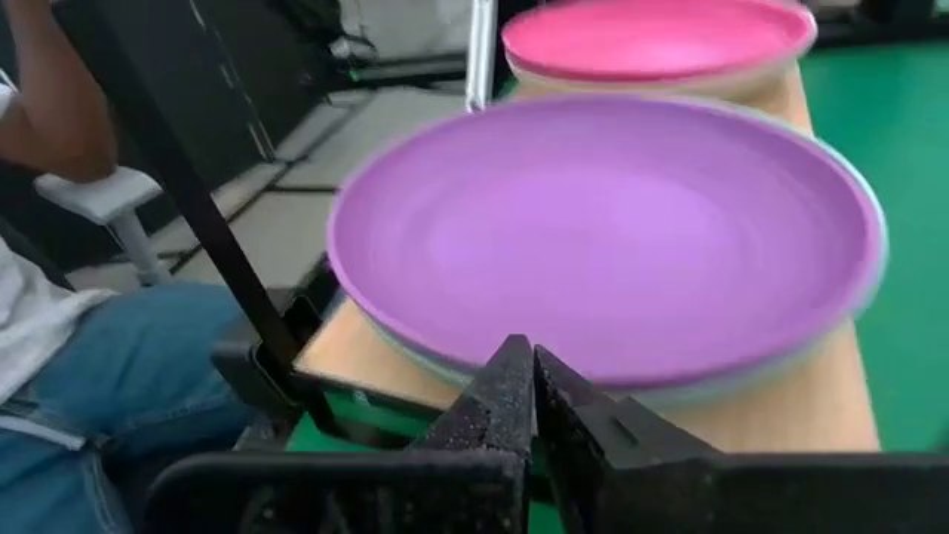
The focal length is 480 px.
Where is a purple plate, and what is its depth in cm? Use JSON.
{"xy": [633, 229], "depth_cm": 20.0}
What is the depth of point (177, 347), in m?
0.561
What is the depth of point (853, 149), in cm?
31.6
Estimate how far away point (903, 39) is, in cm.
41.7
